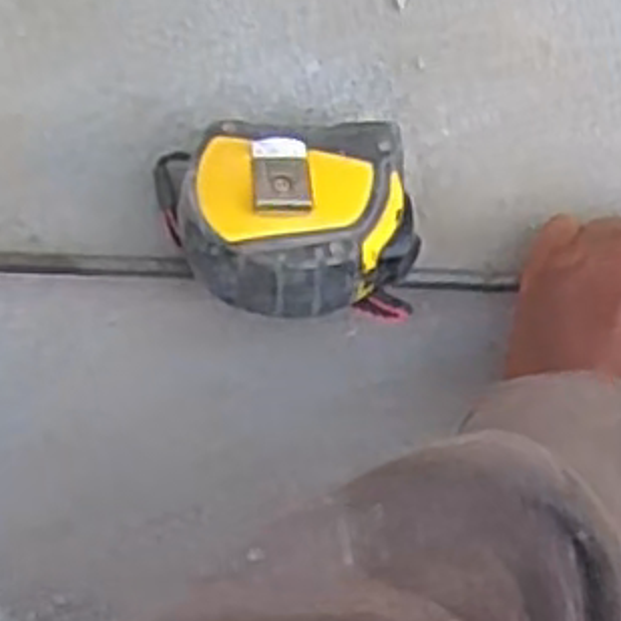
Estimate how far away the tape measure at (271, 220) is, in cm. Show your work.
Edges: (162, 215), (415, 215)
True size ≈ 8.8 cm
Apparent size = 415 - 162 = 253 px
Focal length ≈ 1220 px
Depth = focal length · true size / apparent size = 1220 · 8.8 / 253 = 42.4 cm
